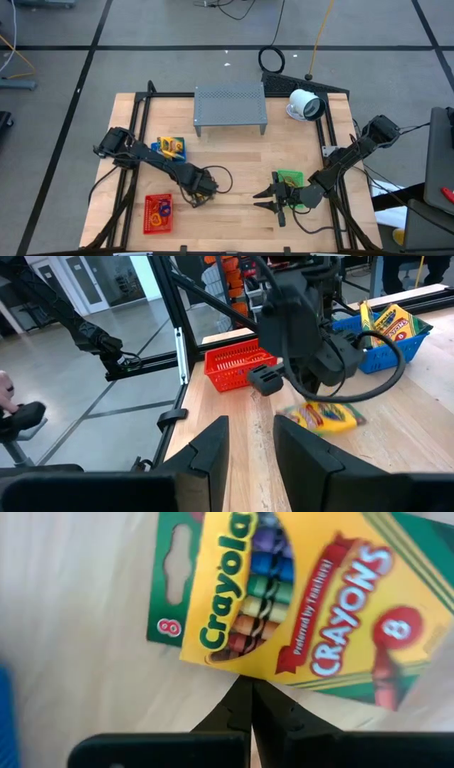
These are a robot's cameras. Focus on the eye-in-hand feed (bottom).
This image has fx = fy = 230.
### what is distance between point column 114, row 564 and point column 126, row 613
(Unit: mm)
20 mm

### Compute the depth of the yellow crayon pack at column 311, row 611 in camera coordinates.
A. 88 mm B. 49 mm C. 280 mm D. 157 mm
A

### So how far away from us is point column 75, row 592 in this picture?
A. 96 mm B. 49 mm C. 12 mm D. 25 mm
A

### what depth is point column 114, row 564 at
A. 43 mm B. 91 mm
B

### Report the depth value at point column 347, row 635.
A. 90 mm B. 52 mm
A

